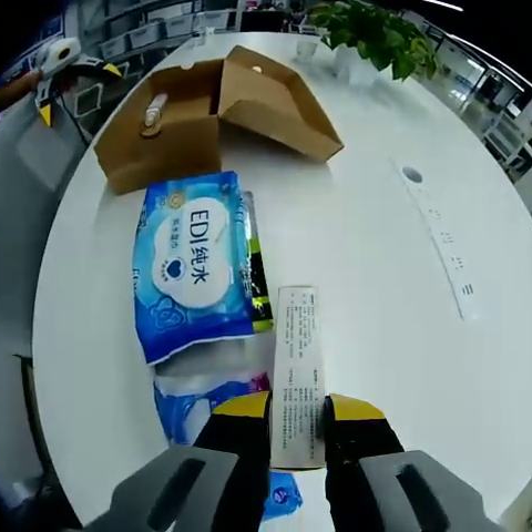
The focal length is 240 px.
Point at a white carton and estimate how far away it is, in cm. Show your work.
Pixel: (298, 379)
Edges: (274, 377), (323, 377)
Apparent size = 323 - 274 = 49 px
Actual size ~ 2.5 cm
Distance from the camera = focal length * actual size / apparent size = 240 * 2.5 / 49 = 12.2 cm
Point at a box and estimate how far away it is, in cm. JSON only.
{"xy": [226, 99], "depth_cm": 20.7}
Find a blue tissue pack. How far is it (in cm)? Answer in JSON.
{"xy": [192, 254], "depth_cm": 18.8}
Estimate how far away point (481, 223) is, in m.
0.345
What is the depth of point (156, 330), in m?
0.163
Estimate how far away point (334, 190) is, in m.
0.288
